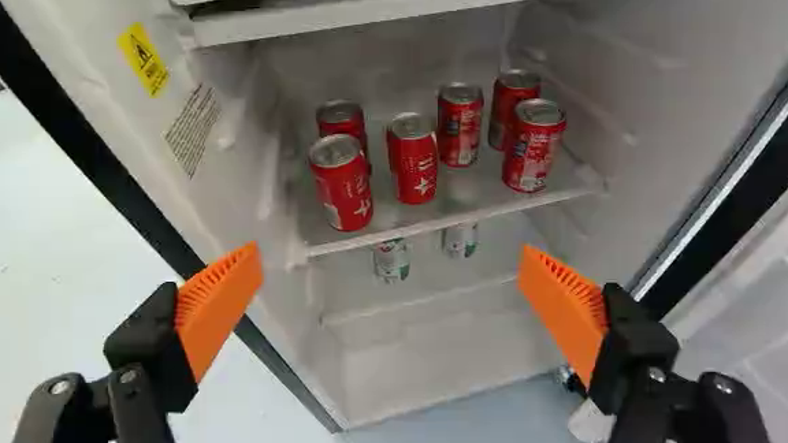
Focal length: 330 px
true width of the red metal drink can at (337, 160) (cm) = 5.4
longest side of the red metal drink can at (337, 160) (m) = 0.109
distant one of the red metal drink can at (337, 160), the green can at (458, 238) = green can
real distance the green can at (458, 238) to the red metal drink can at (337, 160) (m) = 0.273
